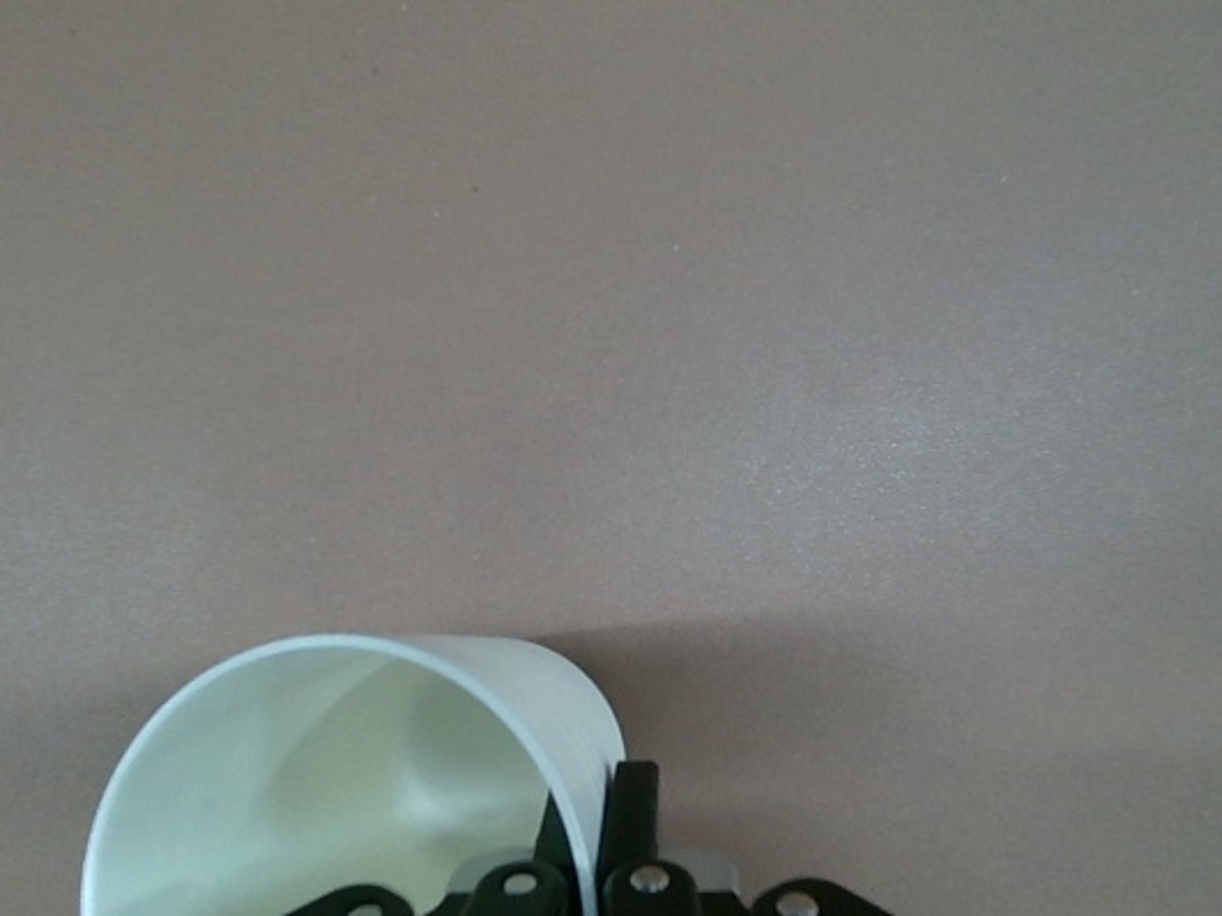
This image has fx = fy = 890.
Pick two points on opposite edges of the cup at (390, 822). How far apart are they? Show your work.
True span ≈ 7.3 cm
Edges: (96, 818), (600, 825)
Span in the image = √((600 − 96)² + (825 − 818)²) = 504 px
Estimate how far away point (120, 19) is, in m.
0.231
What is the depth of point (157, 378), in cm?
22.0
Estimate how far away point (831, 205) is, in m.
0.215
